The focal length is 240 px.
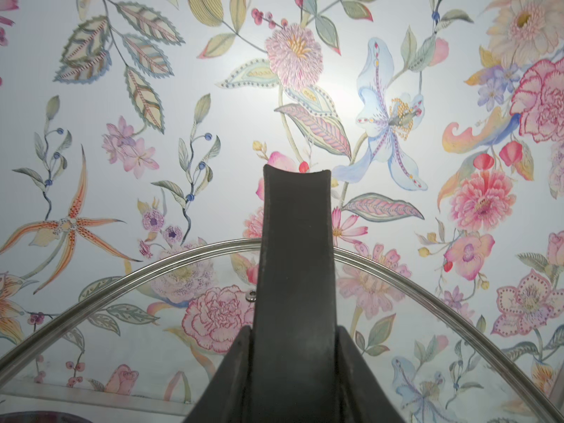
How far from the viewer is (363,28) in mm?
389

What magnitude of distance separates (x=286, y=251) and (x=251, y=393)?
0.04 metres

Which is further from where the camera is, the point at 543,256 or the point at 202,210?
the point at 543,256

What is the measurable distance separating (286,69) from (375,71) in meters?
0.16

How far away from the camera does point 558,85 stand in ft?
1.34

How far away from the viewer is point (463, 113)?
16.38 inches

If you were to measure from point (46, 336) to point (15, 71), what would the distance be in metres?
0.45

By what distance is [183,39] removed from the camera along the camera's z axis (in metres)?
0.38

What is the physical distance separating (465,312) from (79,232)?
0.76m

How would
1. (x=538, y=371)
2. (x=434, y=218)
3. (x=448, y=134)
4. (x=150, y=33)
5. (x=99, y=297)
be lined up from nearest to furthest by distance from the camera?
(x=99, y=297) < (x=150, y=33) < (x=448, y=134) < (x=434, y=218) < (x=538, y=371)

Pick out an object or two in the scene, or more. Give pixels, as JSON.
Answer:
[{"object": "pot lid", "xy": [417, 330]}]

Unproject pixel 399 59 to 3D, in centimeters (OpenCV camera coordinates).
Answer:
(20.6, -24.9, 39.9)

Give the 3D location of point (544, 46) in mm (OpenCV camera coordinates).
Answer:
(474, -280, 396)

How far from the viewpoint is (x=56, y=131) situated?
397 mm

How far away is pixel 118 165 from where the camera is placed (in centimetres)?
41.1

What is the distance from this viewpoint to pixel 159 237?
0.43 meters

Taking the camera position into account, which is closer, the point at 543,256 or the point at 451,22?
the point at 451,22

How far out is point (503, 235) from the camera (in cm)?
45.8
